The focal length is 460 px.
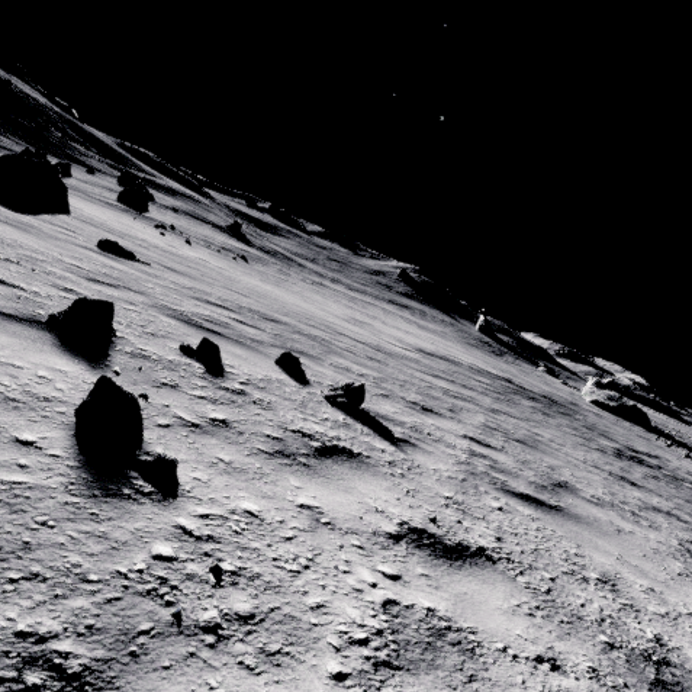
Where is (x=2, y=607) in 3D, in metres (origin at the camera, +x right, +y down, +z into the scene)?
(-0.80, 0.61, 1.04)

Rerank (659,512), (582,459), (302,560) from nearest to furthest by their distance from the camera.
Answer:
(302,560)
(659,512)
(582,459)

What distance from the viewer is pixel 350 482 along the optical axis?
280 cm

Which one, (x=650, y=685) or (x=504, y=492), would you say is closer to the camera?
(x=650, y=685)

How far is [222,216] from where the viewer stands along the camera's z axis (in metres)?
58.5

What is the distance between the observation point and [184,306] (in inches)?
263

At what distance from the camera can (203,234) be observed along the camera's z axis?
3295 centimetres

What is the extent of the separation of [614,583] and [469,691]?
7.29ft

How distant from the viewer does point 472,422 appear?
794 cm

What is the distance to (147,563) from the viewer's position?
1375 millimetres

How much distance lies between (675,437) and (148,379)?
5553 centimetres

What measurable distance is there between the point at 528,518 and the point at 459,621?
223 cm

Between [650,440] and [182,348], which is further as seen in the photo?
[650,440]

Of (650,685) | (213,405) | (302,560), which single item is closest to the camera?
(302,560)

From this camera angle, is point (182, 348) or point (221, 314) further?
point (221, 314)

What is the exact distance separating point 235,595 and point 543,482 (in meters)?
5.02

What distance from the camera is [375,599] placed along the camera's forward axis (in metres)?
1.68

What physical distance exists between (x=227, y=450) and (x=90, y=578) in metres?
1.26

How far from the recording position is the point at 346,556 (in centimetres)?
191

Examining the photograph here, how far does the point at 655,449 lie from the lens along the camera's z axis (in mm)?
24120

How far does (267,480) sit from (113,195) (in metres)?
37.1

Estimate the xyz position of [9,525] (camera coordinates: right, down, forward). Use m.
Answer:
(-0.96, 0.52, 1.30)

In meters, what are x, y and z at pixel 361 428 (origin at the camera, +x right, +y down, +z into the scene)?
(0.15, 0.77, 4.22)
